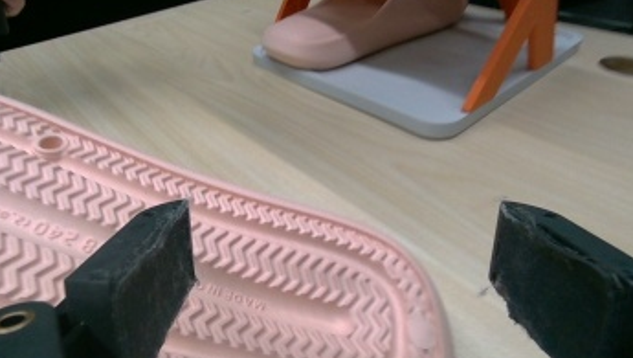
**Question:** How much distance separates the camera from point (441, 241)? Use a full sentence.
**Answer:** In this image, the depth of point (441, 241) is roughly 21.8 cm.

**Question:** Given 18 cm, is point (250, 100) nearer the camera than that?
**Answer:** No

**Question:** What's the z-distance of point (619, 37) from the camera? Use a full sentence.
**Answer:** The estimated depth of point (619, 37) from the camera is 44.1 cm.

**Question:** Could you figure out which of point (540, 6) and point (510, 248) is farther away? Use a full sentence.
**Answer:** Out of point (540, 6) and point (510, 248), the one further from the camera is point (540, 6).

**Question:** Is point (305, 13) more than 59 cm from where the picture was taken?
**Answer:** No

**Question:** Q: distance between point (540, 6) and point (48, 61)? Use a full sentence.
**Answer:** The distance separating point (540, 6) and point (48, 61) is roughly 50.2 cm.

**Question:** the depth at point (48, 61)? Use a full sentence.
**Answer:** Relative to the camera, point (48, 61) sits at a depth of 45.9 cm.

